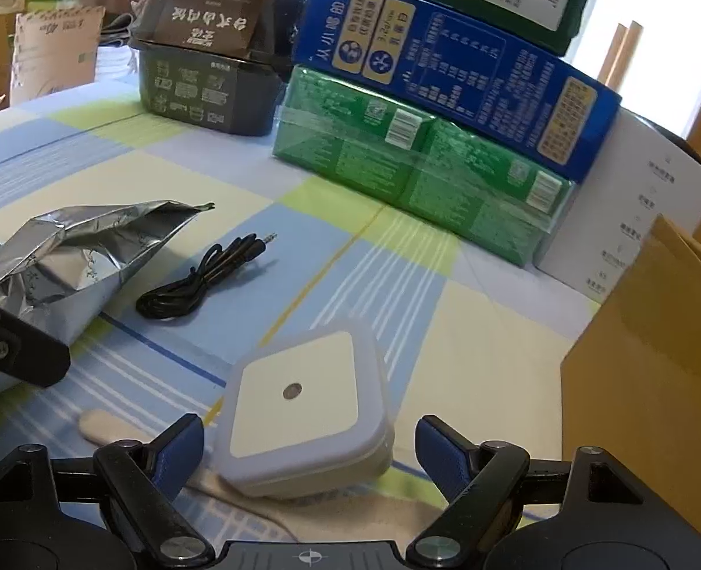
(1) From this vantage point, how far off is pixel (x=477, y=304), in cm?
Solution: 30.1
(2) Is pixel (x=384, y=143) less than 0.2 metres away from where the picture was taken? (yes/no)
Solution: no
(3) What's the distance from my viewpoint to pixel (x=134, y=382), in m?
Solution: 0.166
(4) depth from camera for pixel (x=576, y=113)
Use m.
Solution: 0.298
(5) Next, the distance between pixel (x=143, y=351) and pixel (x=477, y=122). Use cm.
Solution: 29.8
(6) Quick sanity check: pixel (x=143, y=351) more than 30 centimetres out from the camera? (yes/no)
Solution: no
